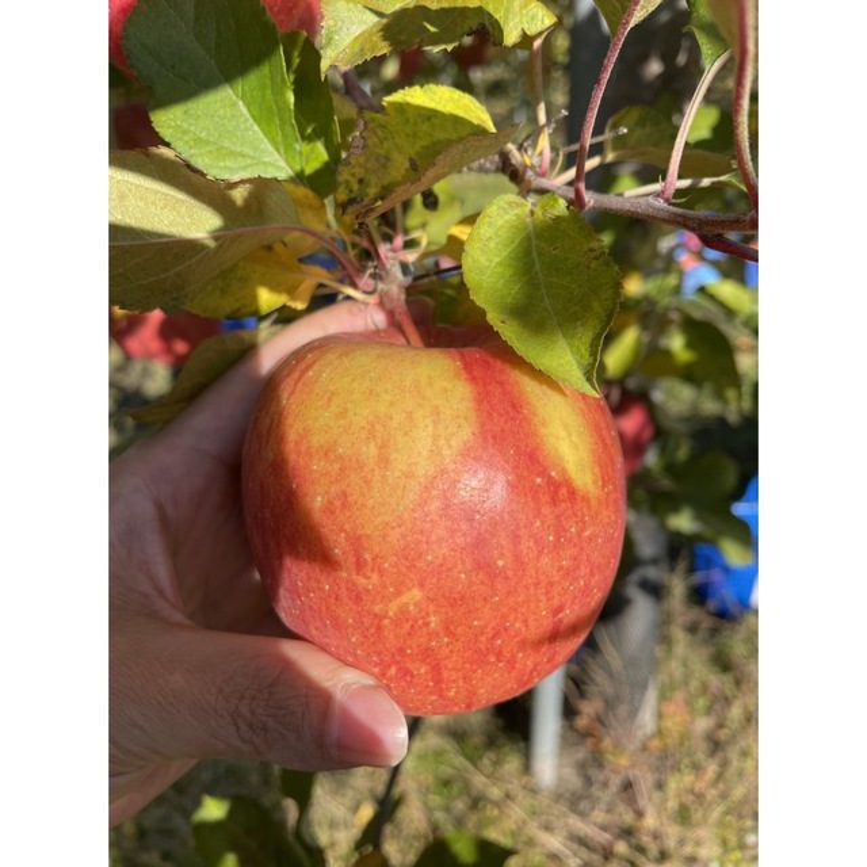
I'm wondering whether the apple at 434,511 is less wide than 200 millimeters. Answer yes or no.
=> yes
